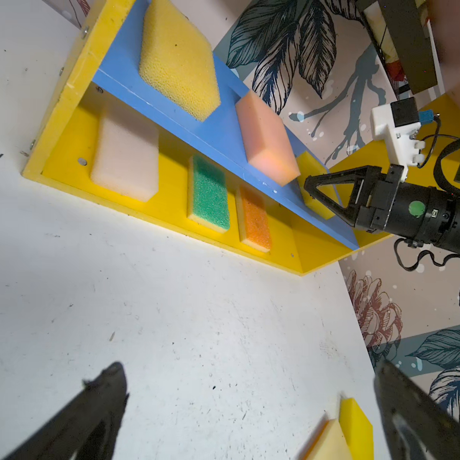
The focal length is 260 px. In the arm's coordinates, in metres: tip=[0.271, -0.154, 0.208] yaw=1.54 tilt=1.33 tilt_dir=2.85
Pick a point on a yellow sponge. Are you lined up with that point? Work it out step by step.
Yellow sponge: at (178, 66)
Where the gripper would land if lowered straight down: (49, 433)
Gap right in the picture ≈ -0.061 m, after correcting for the viewing angle (in raw pixels, the point is right of the landing spot)
Gap up in the picture ≈ 0.217 m
Picture right, in the arm's axes = (cos(yaw), sin(yaw)) = (cos(1.54), sin(1.54)) = (0.031, 1.000)
Picture up, in the arm's axes = (-sin(yaw), cos(yaw)) = (-1.000, 0.031)
Move = gap right × picture right + gap up × picture up = -0.061 × (0.031, 1.000) + 0.217 × (-1.000, 0.031) = (-0.219, -0.054) m
Goal = tip + move = (0.271, -0.154) + (-0.219, -0.054) = (0.052, -0.208) m
Length of the move = √((-0.219)² + (-0.054)²) = 0.226 m
Lined up (within 0.02 m)? 0.226 ≥ 0.02, so no
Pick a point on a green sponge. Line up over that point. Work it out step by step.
Green sponge: at (208, 192)
Where the gripper would land if lowered straight down: (49, 433)
Gap right in the picture ≈ 0.080 m
Gap up in the picture ≈ 0.292 m
Picture right, in the arm's axes = (cos(yaw), sin(yaw)) = (cos(1.54), sin(1.54)) = (0.031, 1.000)
Picture up, in the arm's axes = (-sin(yaw), cos(yaw)) = (-1.000, 0.031)
Move = gap right × picture right + gap up × picture up = 0.080 × (0.031, 1.000) + 0.292 × (-1.000, 0.031) = (-0.290, 0.089) m
Goal = tip + move = (0.271, -0.154) + (-0.290, 0.089) = (-0.019, -0.065) m
Length of the move = √((-0.290)² + 0.089²) = 0.303 m
Lined up to begin with (within 0.02 m)? 0.303 ≥ 0.02, so no
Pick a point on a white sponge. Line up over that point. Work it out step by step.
White sponge: at (126, 154)
Where the gripper would land if lowered straight down: (49, 433)
Gap right in the picture ≈ -0.048 m, after correcting for the viewing angle (in raw pixels, the point is right of the landing spot)
Gap up in the picture ≈ 0.244 m
Picture right, in the arm's axes = (cos(yaw), sin(yaw)) = (cos(1.54), sin(1.54)) = (0.031, 1.000)
Picture up, in the arm's axes = (-sin(yaw), cos(yaw)) = (-1.000, 0.031)
Move = gap right × picture right + gap up × picture up = -0.048 × (0.031, 1.000) + 0.244 × (-1.000, 0.031) = (-0.245, -0.040) m
Goal = tip + move = (0.271, -0.154) + (-0.245, -0.040) = (0.026, -0.194) m
Length of the move = √((-0.245)² + (-0.040)²) = 0.248 m
Lined up to begin with (within 0.02 m)? 0.248 ≥ 0.02, so no
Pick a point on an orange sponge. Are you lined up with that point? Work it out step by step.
Orange sponge: at (269, 154)
Where the gripper would land if lowered straight down: (49, 433)
Gap right in the picture ≈ 0.063 m
Gap up in the picture ≈ 0.231 m
Picture right, in the arm's axes = (cos(yaw), sin(yaw)) = (cos(1.54), sin(1.54)) = (0.031, 1.000)
Picture up, in the arm's axes = (-sin(yaw), cos(yaw)) = (-1.000, 0.031)
Move = gap right × picture right + gap up × picture up = 0.063 × (0.031, 1.000) + 0.231 × (-1.000, 0.031) = (-0.229, 0.070) m
Goal = tip + move = (0.271, -0.154) + (-0.229, 0.070) = (0.042, -0.084) m
Length of the move = √((-0.229)² + 0.070²) = 0.239 m
Lined up (within 0.02 m)? 0.239 ≥ 0.02, so no
